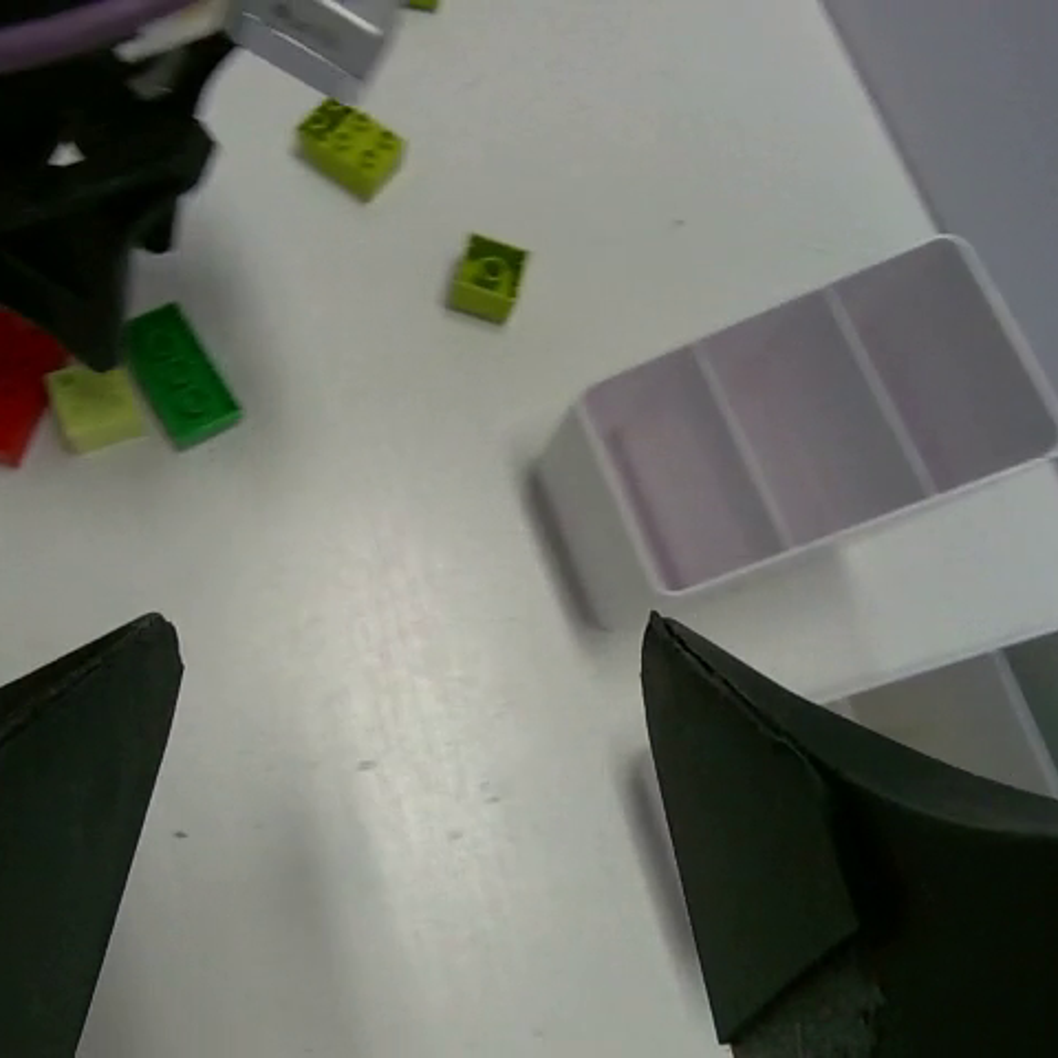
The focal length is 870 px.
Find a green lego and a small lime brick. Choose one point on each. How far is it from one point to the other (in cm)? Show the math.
Green lego: pixel (192, 402), depth ≈ 38.6 cm
Small lime brick: pixel (95, 406), depth ≈ 36.7 cm
Difference in the image plane ≈ 3.6 cm
Depth difference = 38.6 - 36.7 = 1.9 cm
Total distance = √(difference in the image plane² + depth difference²) = √(3.6² + 1.9²) = 4.1 cm
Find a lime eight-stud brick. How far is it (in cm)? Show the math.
Position in the image: (344, 144)
Edge pixels: (307, 118), (390, 175)
Apparent span = √((390 - 307)² + (175 - 118)²) = 101 px
Physical span ≈ 5.3 cm
Distance from the camera = focal length · physical span / apparent span = 870 · 5.3 / 101 = 45.7 cm
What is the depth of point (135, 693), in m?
0.13
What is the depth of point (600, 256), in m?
0.46
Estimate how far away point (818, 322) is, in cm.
34.5
